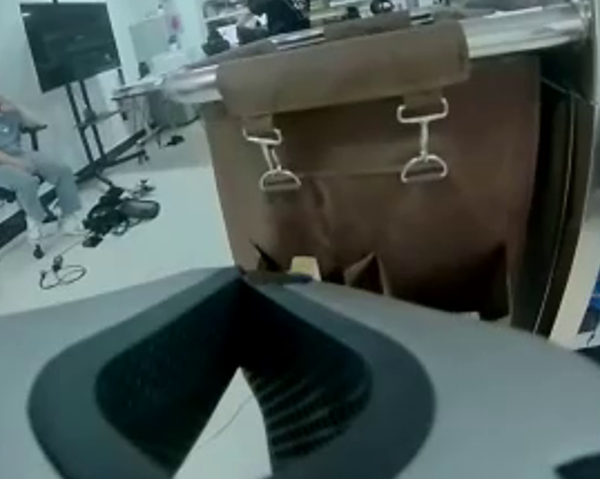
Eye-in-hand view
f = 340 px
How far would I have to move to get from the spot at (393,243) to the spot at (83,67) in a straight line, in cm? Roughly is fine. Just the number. 344
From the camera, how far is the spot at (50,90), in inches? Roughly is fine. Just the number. 89
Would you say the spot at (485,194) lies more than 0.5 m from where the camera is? No.
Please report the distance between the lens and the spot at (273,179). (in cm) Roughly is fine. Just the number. 27
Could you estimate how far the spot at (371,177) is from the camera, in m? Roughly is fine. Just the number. 0.26
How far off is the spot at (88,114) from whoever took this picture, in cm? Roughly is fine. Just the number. 271
